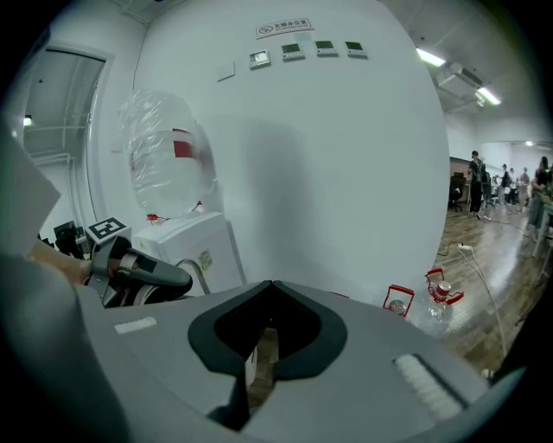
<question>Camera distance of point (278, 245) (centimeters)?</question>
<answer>53.2 centimeters</answer>
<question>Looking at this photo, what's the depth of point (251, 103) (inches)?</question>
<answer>15.1 inches</answer>
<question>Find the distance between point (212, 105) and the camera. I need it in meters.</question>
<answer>0.406 meters</answer>
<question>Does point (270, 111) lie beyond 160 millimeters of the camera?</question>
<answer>yes</answer>
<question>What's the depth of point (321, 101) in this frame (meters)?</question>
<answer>0.342 meters</answer>
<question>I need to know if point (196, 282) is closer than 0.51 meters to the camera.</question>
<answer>yes</answer>
